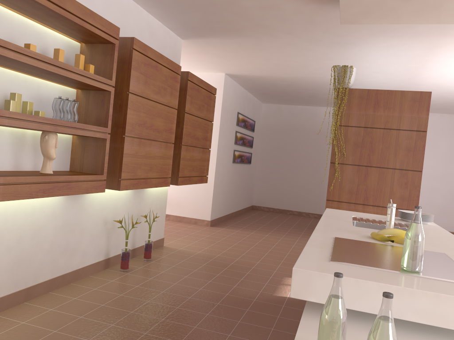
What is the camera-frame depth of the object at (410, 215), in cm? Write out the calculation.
Opposite edges: (397, 214), (434, 218)
Physical span across the view ~ 28.0 cm
Span in pixels = sqrt((434 - 397)**2 + (218 - 214)**2) = 37 px
Focal length ~ 390 px
Depth = focal length * physical span / span in pixels = 390 * 28.0 / 37 = 295.1 cm
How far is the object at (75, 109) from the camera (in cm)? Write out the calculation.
Opposite edges: (75, 99), (74, 122)
Physical span across the view ~ 15.2 cm
Span in pixels = sqrt((75 - 74)**2 + (122 - 99)**2) = 23 px
Depth = focal length * physical span / span in pixels = 390 * 15.2 / 23 = 257.7 cm
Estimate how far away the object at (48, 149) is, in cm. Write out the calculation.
Opposite edges: (48, 131), (48, 173)
Physical span across the view ~ 26.9 cm
Span in pixels = 173 - 131 = 42 px
Depth = focal length * physical span / span in pixels = 390 * 26.9 / 42 = 249.8 cm
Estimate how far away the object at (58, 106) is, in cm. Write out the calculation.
Opposite edges: (59, 96), (58, 119)
Physical span across the view ~ 15.1 cm
Span in pixels = sqrt((59 - 58)**2 + (119 - 96)**2) = 23 px
Depth = focal length * physical span / span in pixels = 390 * 15.1 / 23 = 256.0 cm
